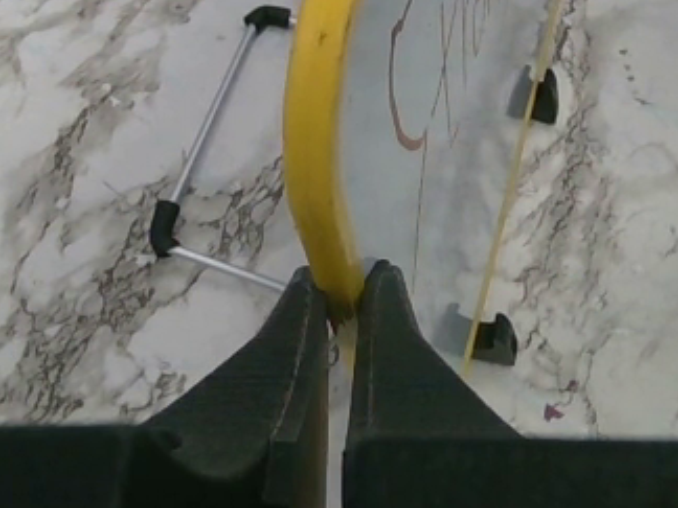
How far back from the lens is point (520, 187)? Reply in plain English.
It's roughly 0.418 metres from the lens.
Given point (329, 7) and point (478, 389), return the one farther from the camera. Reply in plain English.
Point (478, 389) sits farther back.
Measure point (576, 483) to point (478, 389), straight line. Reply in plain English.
Just about 0.347 metres.
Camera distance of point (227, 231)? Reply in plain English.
It's about 0.381 metres away.
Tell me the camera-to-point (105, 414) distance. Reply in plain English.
Looks like 0.344 metres.
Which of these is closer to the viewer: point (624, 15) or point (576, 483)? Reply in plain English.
Should be point (576, 483).
